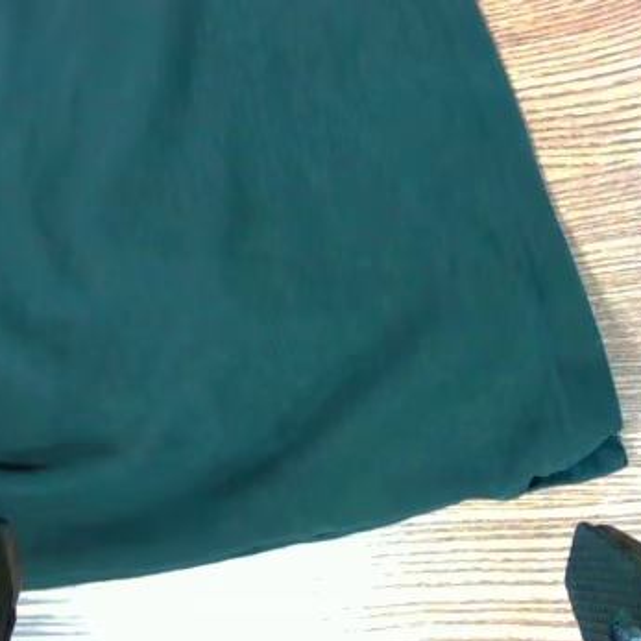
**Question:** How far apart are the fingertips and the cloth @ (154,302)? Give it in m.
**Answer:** 0.189 meters

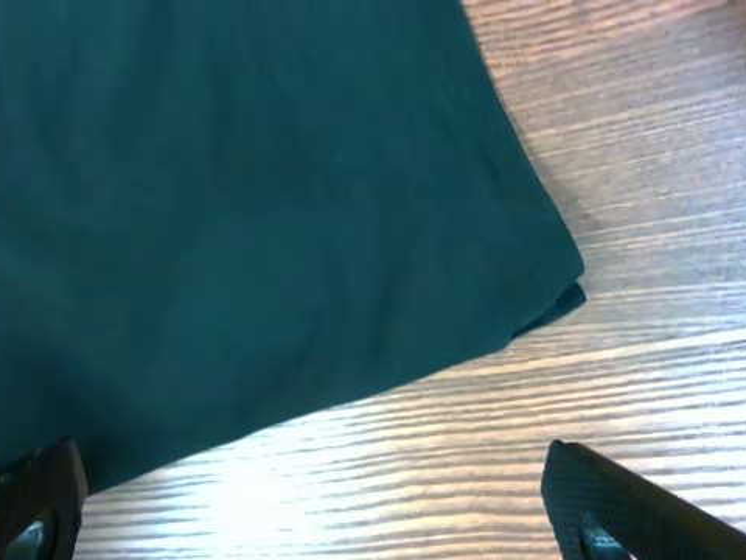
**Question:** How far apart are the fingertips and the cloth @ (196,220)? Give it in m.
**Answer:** 0.178 meters

